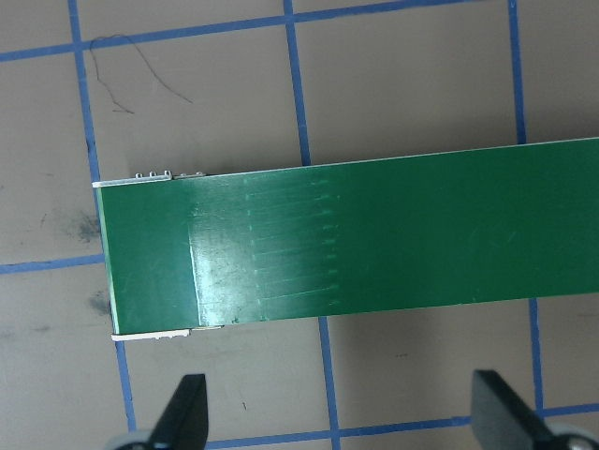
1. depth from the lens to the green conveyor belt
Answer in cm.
42.8
